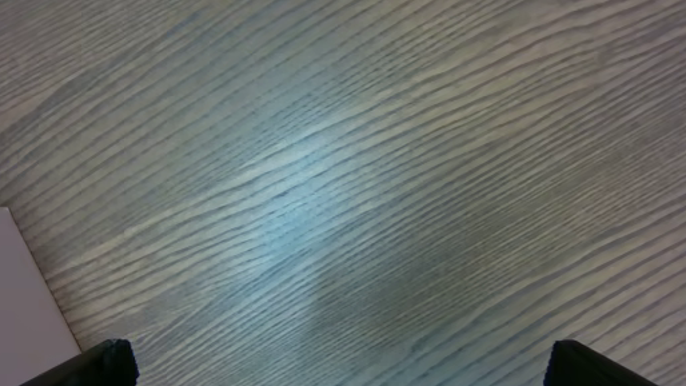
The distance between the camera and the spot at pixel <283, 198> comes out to 30.8 centimeters.
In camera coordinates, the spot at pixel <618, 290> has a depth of 30.0 centimeters.
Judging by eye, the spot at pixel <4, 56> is 32.0 centimeters from the camera.
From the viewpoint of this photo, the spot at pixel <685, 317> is 29.7 centimeters away.
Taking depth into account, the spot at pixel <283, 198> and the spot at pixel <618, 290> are 24.2 centimeters apart.
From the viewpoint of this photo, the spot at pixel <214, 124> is 31.3 centimeters away.
